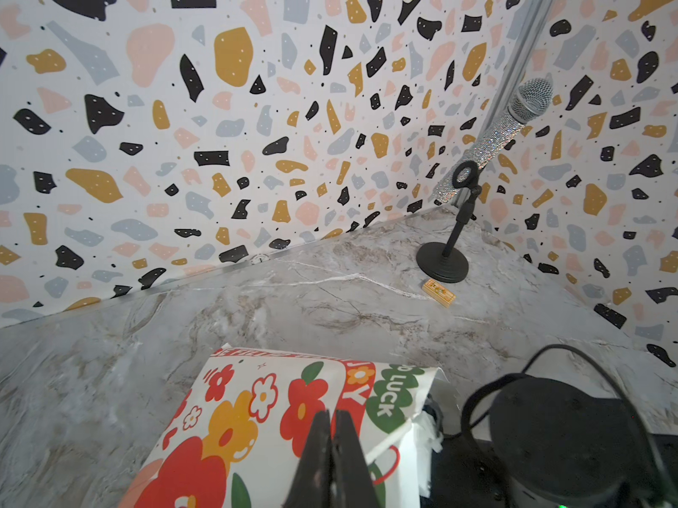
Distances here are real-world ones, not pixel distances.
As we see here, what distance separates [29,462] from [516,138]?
3.345 ft

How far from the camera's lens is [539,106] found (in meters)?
0.42

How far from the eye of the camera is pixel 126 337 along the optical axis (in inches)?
17.13

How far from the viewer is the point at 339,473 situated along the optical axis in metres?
0.07

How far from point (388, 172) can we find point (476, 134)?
10.94 inches

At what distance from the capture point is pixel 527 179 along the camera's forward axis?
718 mm

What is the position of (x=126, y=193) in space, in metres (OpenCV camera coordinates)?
(-0.316, -0.083, 0.426)

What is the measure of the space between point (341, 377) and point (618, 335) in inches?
26.64

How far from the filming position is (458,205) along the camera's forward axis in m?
0.86

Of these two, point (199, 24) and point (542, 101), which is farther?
point (542, 101)

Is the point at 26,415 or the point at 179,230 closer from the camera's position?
the point at 26,415

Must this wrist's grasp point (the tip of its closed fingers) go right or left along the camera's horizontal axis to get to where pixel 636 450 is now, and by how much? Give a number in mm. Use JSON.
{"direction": "right", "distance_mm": 135}

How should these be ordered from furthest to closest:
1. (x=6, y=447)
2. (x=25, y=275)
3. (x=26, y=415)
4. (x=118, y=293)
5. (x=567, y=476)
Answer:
(x=118, y=293) > (x=25, y=275) > (x=26, y=415) > (x=6, y=447) > (x=567, y=476)

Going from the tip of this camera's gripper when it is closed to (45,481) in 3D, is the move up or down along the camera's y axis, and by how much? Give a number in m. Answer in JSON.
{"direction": "down", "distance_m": 0.182}

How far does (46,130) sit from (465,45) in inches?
27.36

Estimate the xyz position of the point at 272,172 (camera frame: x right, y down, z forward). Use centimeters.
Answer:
(-12.3, -13.8, 53.0)

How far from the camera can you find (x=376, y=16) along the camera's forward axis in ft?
1.55

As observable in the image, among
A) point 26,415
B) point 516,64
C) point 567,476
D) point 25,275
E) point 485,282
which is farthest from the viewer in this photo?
point 516,64

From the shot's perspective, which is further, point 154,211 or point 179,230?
point 179,230

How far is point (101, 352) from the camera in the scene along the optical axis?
413mm

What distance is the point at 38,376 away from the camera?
378 mm

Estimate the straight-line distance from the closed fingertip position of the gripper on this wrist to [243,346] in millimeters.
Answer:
395

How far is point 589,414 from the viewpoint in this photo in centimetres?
13.9

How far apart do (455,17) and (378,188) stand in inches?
12.69

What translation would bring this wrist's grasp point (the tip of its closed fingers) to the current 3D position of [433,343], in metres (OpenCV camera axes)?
(0.165, 0.092, 0.395)

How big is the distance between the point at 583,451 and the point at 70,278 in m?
0.63

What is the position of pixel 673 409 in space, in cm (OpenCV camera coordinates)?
(54.6, 23.7, 45.4)
